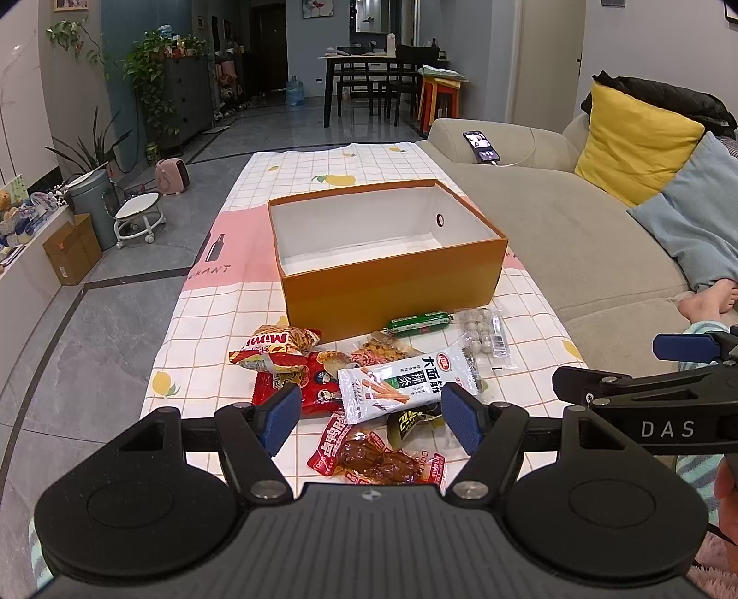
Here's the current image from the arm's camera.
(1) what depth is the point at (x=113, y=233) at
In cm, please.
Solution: ~137.8 centimetres
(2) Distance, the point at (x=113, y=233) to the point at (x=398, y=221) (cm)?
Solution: ~158.8 centimetres
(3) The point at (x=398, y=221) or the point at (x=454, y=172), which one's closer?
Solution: the point at (x=398, y=221)
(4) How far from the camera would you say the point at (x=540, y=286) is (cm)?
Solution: ~55.6 centimetres
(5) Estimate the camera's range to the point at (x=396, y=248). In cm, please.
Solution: ~60.5 centimetres
